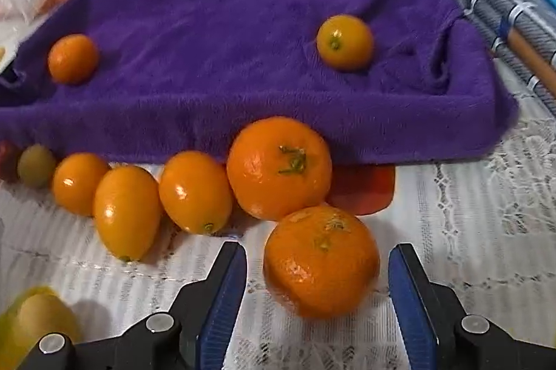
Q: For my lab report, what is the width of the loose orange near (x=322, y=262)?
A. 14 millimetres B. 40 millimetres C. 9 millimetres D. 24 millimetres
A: B. 40 millimetres
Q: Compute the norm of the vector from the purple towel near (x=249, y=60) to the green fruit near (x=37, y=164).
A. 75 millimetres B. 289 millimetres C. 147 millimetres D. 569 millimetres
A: C. 147 millimetres
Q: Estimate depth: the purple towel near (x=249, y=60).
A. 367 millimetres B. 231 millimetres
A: B. 231 millimetres
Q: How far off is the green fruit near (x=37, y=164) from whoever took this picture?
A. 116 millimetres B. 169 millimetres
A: B. 169 millimetres
